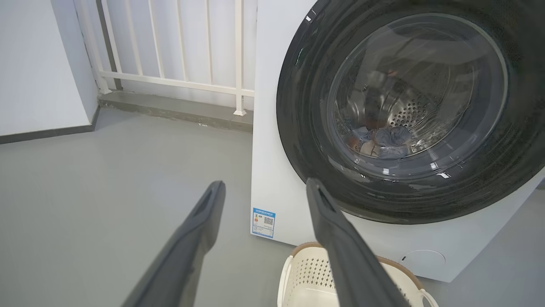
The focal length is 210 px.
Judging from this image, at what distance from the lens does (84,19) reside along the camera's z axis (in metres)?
1.126

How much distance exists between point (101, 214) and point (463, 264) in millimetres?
1065

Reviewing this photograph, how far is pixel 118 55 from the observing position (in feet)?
4.064

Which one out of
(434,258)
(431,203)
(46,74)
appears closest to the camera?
(431,203)

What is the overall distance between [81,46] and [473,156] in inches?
69.65

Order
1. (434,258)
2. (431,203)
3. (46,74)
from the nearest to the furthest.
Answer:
(431,203), (434,258), (46,74)

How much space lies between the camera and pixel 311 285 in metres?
0.506

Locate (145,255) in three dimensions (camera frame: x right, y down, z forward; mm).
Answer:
(-355, 303, 571)

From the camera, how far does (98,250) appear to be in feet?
1.878

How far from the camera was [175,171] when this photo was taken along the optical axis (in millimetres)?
911

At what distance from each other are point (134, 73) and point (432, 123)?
1.529 m

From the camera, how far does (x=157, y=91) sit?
137.4 cm

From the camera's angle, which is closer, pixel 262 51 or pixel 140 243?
pixel 262 51

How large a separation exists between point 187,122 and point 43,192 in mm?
769

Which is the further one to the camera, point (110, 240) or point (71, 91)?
point (71, 91)

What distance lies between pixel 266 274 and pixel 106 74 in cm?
152.2

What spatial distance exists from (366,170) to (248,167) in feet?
1.993

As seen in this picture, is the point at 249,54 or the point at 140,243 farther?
the point at 249,54

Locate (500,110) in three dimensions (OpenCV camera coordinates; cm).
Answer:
(38.2, -6.1, 32.7)

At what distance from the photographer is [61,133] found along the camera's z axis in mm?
1143

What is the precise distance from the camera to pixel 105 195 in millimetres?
759

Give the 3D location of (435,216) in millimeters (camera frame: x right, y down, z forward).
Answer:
(311, 132, 384)

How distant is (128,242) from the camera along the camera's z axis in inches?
23.69
